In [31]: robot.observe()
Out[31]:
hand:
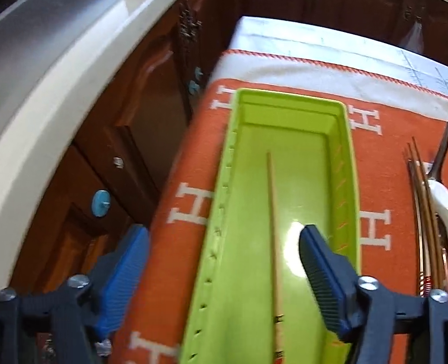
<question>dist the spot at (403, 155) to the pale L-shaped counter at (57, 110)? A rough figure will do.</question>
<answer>0.38 metres</answer>
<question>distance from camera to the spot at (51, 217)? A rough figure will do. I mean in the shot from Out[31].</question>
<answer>0.23 metres</answer>
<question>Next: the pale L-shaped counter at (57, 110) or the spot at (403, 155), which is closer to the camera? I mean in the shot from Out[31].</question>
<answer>the pale L-shaped counter at (57, 110)</answer>
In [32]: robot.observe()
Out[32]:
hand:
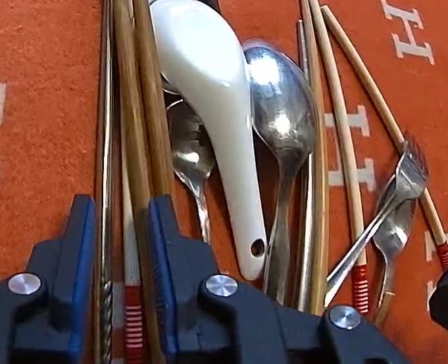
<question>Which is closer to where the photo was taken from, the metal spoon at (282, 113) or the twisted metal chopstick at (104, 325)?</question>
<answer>the twisted metal chopstick</answer>
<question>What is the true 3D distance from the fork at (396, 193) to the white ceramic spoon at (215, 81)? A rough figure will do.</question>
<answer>0.11 metres</answer>
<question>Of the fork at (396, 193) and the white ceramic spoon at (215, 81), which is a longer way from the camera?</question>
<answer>the fork</answer>
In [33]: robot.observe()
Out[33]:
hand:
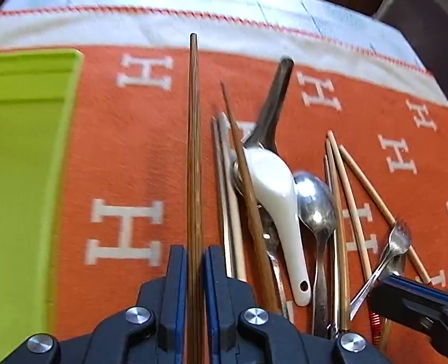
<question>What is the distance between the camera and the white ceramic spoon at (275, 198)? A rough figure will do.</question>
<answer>0.21 metres</answer>
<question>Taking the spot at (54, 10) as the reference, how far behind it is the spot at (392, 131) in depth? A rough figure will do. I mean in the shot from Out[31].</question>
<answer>0.09 metres</answer>
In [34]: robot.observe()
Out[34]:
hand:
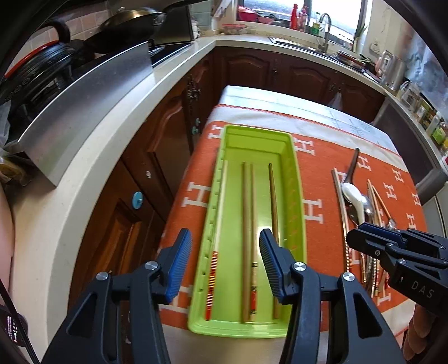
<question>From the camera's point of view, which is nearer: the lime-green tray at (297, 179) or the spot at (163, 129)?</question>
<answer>the lime-green tray at (297, 179)</answer>
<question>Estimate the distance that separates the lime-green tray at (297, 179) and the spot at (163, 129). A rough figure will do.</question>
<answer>0.34 metres</answer>
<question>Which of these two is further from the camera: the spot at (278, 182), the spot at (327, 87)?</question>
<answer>the spot at (327, 87)</answer>
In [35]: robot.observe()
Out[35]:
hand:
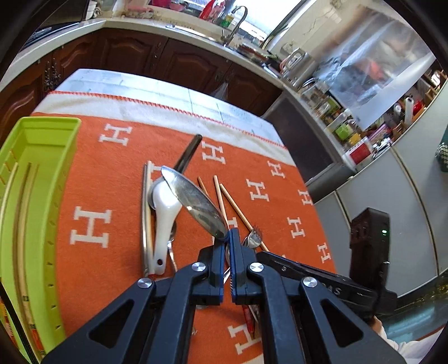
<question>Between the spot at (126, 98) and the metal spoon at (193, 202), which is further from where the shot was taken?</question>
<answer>the spot at (126, 98)</answer>
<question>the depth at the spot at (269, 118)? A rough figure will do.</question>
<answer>0.99 metres</answer>
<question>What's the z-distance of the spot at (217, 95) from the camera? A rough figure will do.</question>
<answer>0.87 metres</answer>
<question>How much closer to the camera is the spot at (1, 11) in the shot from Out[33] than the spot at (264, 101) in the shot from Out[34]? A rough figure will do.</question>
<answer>0.16 metres</answer>
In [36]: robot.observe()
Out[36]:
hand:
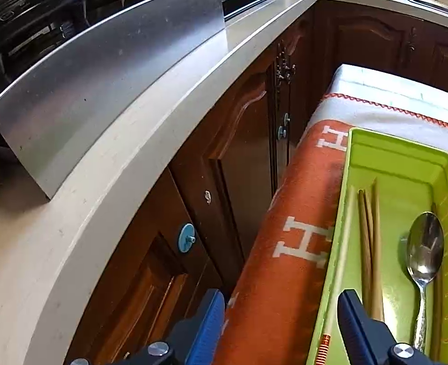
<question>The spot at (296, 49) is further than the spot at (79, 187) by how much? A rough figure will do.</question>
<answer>0.48 metres</answer>
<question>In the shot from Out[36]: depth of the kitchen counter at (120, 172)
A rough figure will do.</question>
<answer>0.19 metres</answer>
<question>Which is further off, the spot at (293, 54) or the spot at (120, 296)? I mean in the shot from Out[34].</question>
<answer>the spot at (293, 54)</answer>
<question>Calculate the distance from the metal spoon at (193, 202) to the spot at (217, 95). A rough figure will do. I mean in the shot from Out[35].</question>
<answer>0.94 metres</answer>
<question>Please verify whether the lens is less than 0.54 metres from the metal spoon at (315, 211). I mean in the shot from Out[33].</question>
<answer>yes</answer>
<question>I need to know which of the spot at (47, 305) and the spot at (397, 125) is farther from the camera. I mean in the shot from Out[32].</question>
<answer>the spot at (397, 125)</answer>
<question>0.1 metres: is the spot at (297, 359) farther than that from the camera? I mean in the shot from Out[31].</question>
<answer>yes</answer>
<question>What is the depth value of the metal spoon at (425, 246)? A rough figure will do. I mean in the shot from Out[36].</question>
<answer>0.18 metres</answer>
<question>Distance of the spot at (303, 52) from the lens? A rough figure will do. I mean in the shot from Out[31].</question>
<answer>0.38 metres</answer>
